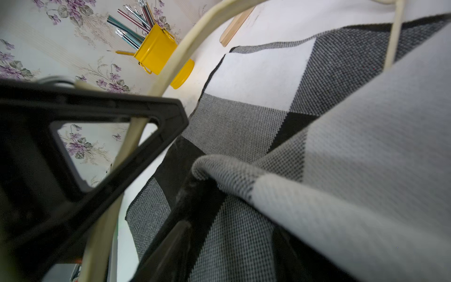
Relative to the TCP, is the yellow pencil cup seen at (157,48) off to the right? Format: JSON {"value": false}
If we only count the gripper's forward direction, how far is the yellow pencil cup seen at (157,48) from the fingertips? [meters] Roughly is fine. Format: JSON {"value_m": 0.35}
